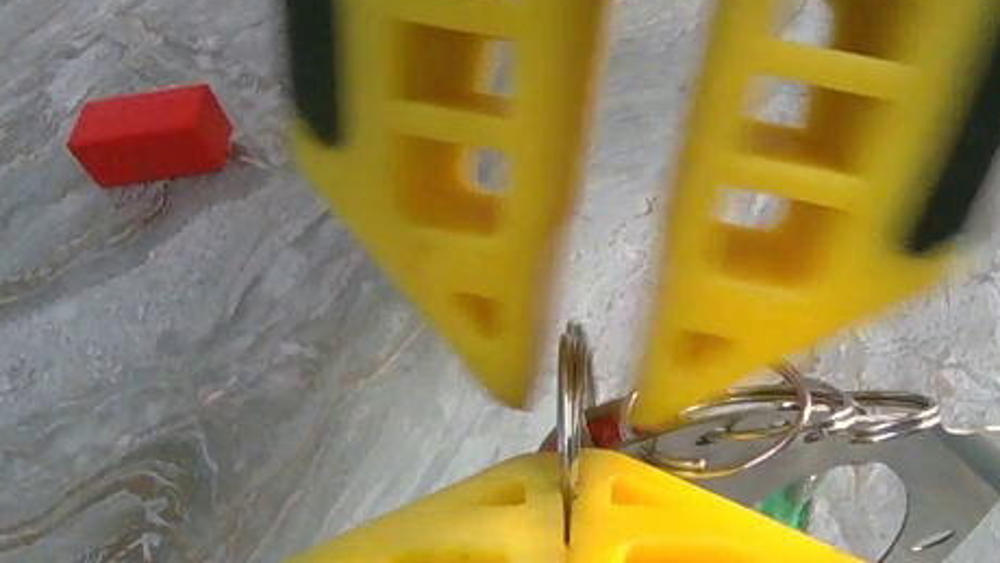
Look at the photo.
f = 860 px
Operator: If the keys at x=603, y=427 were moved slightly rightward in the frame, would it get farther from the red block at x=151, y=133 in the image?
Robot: yes
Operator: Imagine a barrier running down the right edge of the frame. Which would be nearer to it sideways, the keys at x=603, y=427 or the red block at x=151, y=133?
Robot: the keys
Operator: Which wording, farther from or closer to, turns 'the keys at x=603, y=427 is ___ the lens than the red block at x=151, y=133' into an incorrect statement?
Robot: farther from
